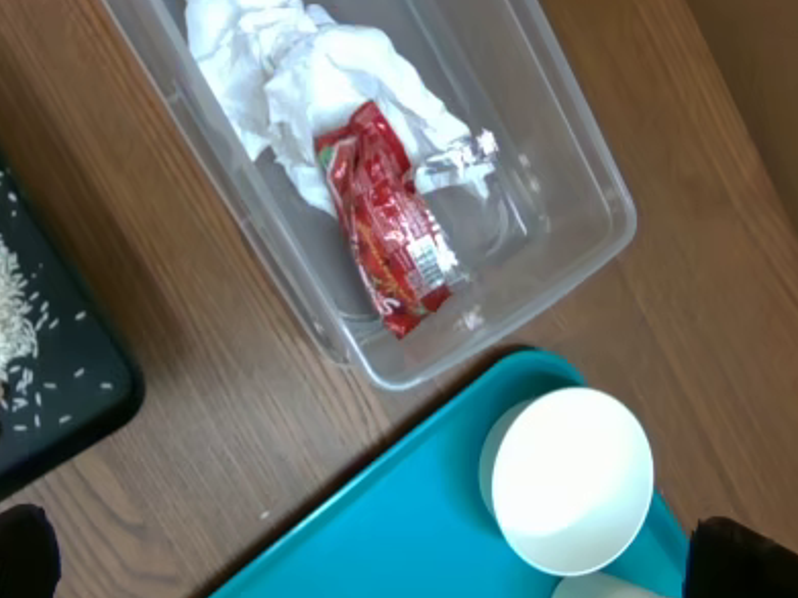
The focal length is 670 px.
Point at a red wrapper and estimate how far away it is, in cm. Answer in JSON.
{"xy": [405, 258], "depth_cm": 41.1}
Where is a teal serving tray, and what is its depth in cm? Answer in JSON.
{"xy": [392, 588], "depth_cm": 43.9}
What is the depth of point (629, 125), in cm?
50.3
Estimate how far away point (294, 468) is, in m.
0.424
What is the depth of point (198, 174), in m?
0.409
